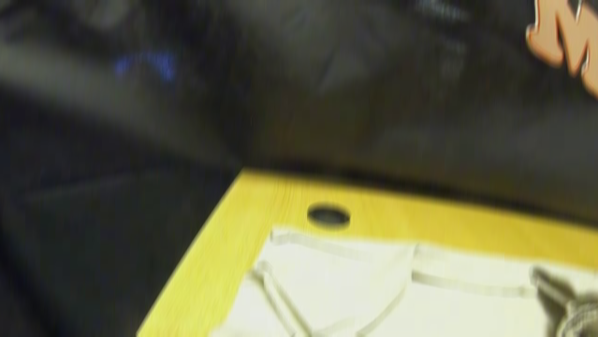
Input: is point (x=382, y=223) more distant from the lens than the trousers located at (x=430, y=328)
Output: yes
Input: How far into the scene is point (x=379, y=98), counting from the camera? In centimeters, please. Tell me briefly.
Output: Looks like 39.0 centimeters.
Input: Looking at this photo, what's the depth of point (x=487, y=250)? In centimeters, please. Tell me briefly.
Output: 32.4 centimeters from the camera.
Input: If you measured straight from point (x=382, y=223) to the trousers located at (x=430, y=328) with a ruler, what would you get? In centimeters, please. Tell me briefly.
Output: Roughly 18.4 centimeters.
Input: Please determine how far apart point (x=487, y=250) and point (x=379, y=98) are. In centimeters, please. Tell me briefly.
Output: Roughly 26.6 centimeters in a straight line.
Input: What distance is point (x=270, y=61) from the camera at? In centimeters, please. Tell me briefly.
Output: It's 37.5 centimeters away.
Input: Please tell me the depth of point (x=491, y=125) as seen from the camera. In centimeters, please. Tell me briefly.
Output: Around 38.5 centimeters.
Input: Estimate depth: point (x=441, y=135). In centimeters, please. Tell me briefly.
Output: Looks like 40.3 centimeters.
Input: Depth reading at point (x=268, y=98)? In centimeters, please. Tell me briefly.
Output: Its depth is about 40.1 centimeters.
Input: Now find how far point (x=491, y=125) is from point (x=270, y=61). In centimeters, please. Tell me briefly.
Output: My estimate is 32.9 centimeters.
